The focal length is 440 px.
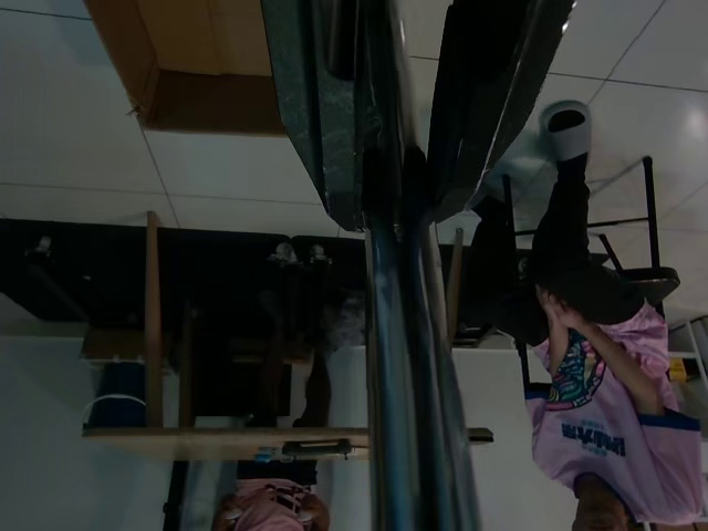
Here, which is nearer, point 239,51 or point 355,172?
point 355,172

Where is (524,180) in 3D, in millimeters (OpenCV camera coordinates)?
(493, -258, 1285)

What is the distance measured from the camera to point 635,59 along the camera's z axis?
0.941 m

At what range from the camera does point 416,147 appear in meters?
0.093

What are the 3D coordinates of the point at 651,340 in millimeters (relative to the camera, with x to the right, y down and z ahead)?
(731, 176, 1084)

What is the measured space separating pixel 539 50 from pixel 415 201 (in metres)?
0.033

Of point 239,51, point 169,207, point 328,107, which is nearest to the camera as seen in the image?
point 328,107

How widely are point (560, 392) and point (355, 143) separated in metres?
1.276

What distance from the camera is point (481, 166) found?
0.265 ft

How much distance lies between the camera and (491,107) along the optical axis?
0.227ft

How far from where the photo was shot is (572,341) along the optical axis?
3.745 feet

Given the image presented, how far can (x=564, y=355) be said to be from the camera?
1156 millimetres

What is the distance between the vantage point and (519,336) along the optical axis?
112.3 centimetres

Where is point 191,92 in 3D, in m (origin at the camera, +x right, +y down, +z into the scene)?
(-0.342, -0.369, 0.917)

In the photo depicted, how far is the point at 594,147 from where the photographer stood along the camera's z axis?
1164 millimetres

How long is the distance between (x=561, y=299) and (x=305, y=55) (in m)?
1.086

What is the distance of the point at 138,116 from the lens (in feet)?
2.742

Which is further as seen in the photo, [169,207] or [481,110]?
[169,207]

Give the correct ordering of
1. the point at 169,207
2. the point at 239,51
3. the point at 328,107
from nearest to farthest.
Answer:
the point at 328,107 < the point at 239,51 < the point at 169,207

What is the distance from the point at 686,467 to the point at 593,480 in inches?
7.98

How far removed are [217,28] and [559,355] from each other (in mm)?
1105

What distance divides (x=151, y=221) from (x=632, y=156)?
4.643 ft
